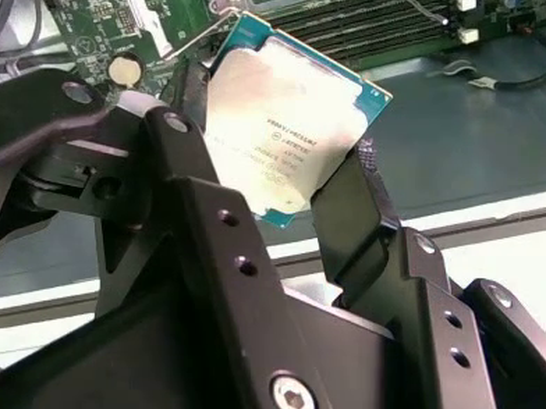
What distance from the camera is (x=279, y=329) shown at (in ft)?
0.243

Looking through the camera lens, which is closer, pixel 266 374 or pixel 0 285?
pixel 266 374

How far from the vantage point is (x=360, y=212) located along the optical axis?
137 millimetres

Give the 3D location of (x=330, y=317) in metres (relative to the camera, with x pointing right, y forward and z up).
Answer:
(0.009, 0.089, -0.018)

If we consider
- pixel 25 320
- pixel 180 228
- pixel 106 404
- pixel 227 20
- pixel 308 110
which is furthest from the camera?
pixel 227 20

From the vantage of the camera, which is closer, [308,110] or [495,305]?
[495,305]

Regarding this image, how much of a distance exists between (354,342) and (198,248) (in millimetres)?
28

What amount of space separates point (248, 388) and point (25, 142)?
0.173 feet

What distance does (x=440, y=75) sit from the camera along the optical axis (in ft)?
1.058

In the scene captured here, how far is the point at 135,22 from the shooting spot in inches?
12.40

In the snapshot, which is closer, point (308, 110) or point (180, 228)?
point (180, 228)

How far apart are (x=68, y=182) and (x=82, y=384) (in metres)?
0.052

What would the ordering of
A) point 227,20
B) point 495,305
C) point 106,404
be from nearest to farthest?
point 106,404
point 495,305
point 227,20

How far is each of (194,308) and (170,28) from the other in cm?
27.4

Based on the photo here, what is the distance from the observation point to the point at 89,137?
0.333ft

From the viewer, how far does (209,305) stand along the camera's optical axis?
0.074m

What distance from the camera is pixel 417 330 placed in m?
0.094

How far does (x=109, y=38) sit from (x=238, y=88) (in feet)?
0.713

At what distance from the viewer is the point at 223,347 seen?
6.9 cm

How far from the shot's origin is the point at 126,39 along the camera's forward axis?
32.2 centimetres

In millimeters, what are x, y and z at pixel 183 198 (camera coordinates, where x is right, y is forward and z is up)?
(-15, 88, 1)

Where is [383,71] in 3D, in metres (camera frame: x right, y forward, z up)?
(0.068, 0.340, 0.082)
